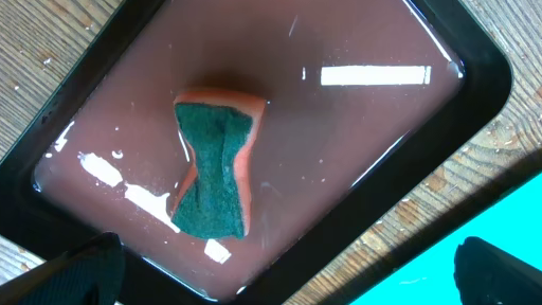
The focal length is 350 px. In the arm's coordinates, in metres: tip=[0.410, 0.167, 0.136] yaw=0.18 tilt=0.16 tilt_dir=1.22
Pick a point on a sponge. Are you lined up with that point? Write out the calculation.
Sponge: at (219, 113)
Spot straight below the gripper: (272, 117)
Error right in the image ≈ -0.031 m
Error up in the image ≈ 0.011 m
Image right, in the arm's axes = (cos(yaw), sin(yaw)) = (cos(0.18), sin(0.18)) = (0.984, 0.179)
Image up, in the arm's axes = (-sin(yaw), cos(yaw)) = (-0.179, 0.984)
Move = error right · image right + error up · image up = -0.031 · (0.984, 0.179) + 0.011 · (-0.179, 0.984) = (-0.032, 0.005) m
New position = tip + move = (0.410, 0.167) + (-0.032, 0.005) = (0.378, 0.172) m
Length of the move = √((-0.032)² + 0.005²) = 0.032 m
Lined up (within 0.02 m)? 0.032 ≥ 0.02, so no
